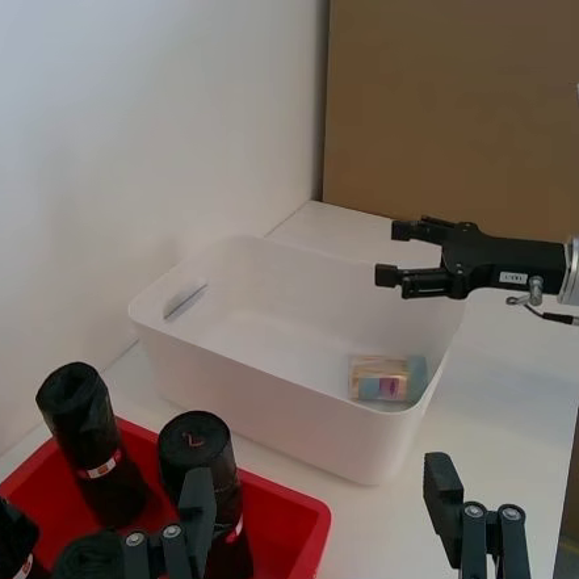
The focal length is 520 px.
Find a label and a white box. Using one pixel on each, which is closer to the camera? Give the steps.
Label: pixel (507, 276), depth ≈ 41.6 cm
White box: pixel (252, 327), depth ≈ 66.3 cm
Compare the depths: 41.6 < 66.3
Answer: label
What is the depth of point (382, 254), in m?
0.819
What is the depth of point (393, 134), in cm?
84.2
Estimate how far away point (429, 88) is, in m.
0.780
